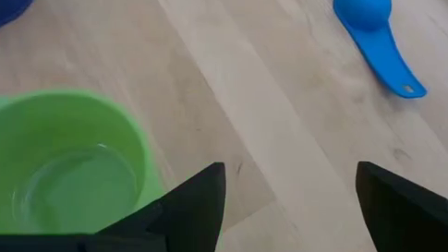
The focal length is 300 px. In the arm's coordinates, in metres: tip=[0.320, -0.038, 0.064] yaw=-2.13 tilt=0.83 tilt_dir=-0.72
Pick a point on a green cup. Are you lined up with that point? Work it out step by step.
Green cup: pixel (57, 176)
Going straight down, the gripper lands at: (255, 210)
Gap right in the picture ~ -0.109 m
Gap up in the picture ~ 0.012 m
Picture right, in the arm's axes = (cos(yaw), sin(yaw)) = (cos(-2.13), sin(-2.13)) = (-0.531, -0.848)
Picture up, in the arm's axes = (-sin(yaw), cos(yaw)) = (0.848, -0.531)
Move = gap right * picture right + gap up * picture up = -0.109 * (-0.531, -0.848) + 0.012 * (0.848, -0.531) = (0.068, 0.086) m
New position = tip + move = (0.320, -0.038) + (0.068, 0.086) = (0.388, 0.048) m
Distance to move = sqrt(0.068**2 + 0.086**2) = 0.110 m
Lined up (within 0.02 m)? 0.110 >= 0.02, so no
